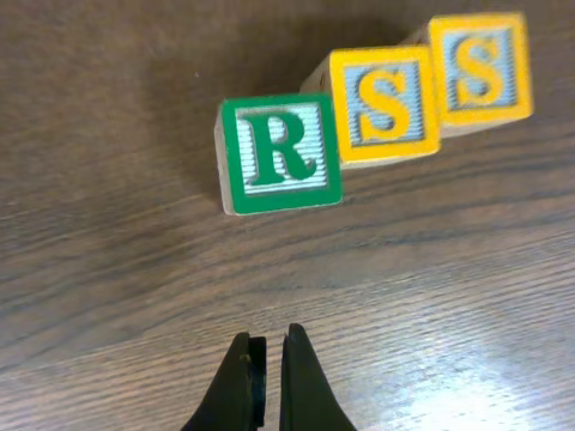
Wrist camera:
**closer one? the point at (187, 211) / the point at (539, 177)**
the point at (187, 211)

**Say whether the point at (44, 323) is located less than 230 mm from the camera that shot this. True or false?**
true

**If I drew a straight line from the point at (453, 389) to the point at (44, 323), how long would it be (millimeters)? A rough figure will do.**
146 mm

**If I'm looking through this camera, how far away is the point at (156, 96) (millimeters)? A rough figure will do.**
125 mm

**What is the direct line distance between the point at (112, 35) and the point at (187, 211) (millimeters)? A rough figure will do.**
62 mm

